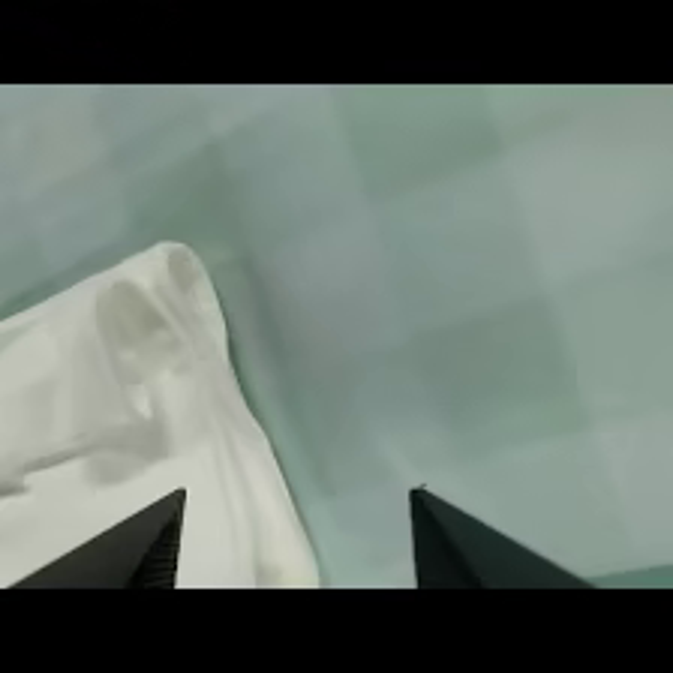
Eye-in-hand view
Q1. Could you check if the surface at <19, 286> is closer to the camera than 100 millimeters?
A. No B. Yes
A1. A. No

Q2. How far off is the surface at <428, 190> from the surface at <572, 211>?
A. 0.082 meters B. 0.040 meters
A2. B. 0.040 meters

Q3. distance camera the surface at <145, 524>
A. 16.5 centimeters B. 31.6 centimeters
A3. A. 16.5 centimeters

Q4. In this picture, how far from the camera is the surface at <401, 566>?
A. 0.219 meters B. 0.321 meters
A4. A. 0.219 meters

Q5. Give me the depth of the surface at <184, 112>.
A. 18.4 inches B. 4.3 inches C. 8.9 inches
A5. C. 8.9 inches

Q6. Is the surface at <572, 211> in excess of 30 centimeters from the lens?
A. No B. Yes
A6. A. No

